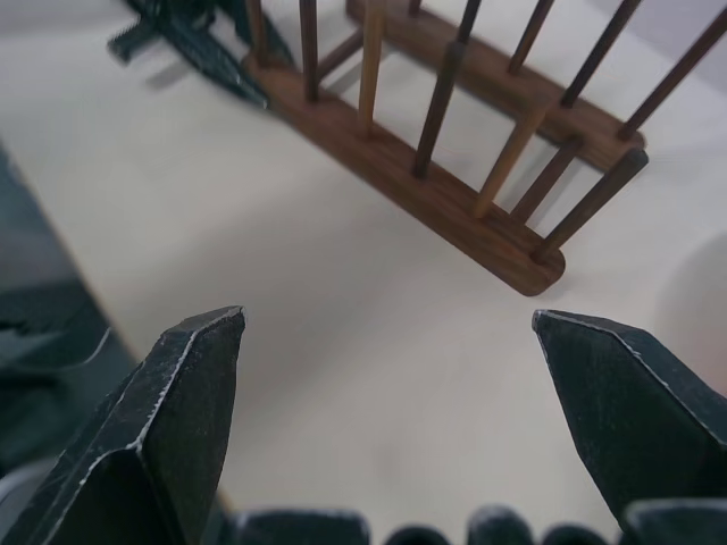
Please report the distance between the lens and the point at column 526, row 229. Answer in millimetres.
234 millimetres
Tell me: the point at column 473, row 233 or the point at column 629, row 340, which is nearer the camera?
the point at column 629, row 340
how far away is the point at column 42, row 384 from the camera in this shot
Answer in millimetres.
849 millimetres
How far is the point at column 130, row 172 from where the picture was taken, in millimetres?
244 millimetres
How far does the camera sit from the point at column 234, row 288, in millimetres?
219 millimetres
Find the depth of the point at column 28, row 380. Answer in millimetres.
843 millimetres
If you measured straight from the point at column 28, row 380 to the point at column 42, row 384 with a ruler, what would you get, in millimetres?
24 millimetres
